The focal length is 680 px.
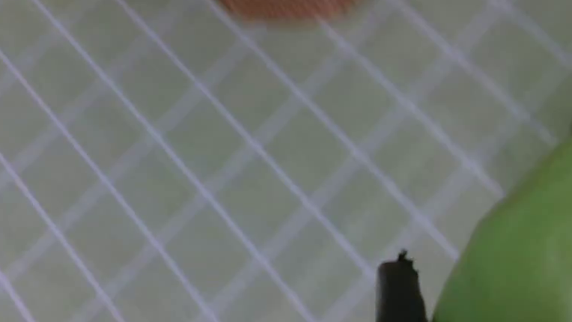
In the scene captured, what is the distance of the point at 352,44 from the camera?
0.431 metres

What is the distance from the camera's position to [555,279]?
0.095 metres

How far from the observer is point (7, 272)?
418 mm

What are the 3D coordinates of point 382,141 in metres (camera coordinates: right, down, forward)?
(0.058, -0.012, 0.407)

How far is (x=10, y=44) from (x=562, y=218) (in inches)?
17.88

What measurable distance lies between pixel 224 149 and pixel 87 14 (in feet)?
0.486

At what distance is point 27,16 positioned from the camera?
483 millimetres

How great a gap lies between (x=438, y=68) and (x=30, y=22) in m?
0.285

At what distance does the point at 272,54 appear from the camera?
0.439 metres

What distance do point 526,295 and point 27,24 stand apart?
17.94 inches

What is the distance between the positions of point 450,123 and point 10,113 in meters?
0.288

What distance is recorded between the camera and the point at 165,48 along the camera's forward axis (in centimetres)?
45.4

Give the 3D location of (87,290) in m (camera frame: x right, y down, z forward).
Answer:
(-0.117, 0.077, 0.406)

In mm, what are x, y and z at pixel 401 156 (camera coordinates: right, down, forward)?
(69, -2, 402)

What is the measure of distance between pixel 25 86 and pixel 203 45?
0.125m

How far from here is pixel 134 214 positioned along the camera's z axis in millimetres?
417

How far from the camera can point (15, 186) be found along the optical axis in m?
0.439

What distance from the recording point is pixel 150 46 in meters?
0.457
